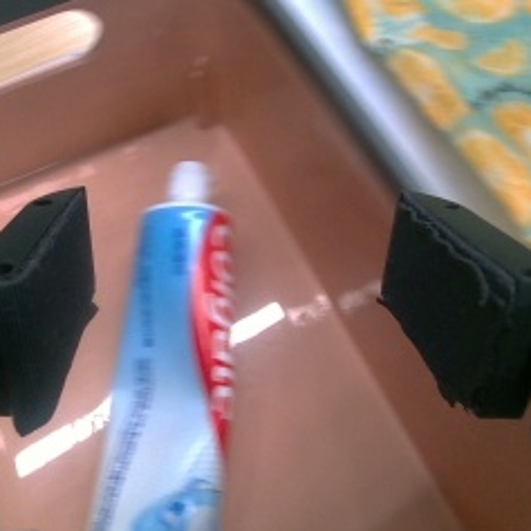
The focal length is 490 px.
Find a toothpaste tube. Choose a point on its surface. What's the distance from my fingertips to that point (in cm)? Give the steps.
Where the fingertips would meet: at (229, 248), depth: about 10.8 cm
Toothpaste tube: at (166, 438), depth: about 16.3 cm
Ahead = object depth - fingertip depth = 16.3 - 10.8 = 5.5 cm
Right of the fingertips: about -1.9 cm
Down from the fingertips: about 6.1 cm
Straight-line distance = sqrt(ahead^2 + right^2 + down^2) = sqrt(5.5^2 + (-1.9)^2 + 6.1^2) = 8.4 cm
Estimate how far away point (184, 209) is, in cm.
18.5
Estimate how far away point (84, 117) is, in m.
0.223
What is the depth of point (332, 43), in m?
0.265
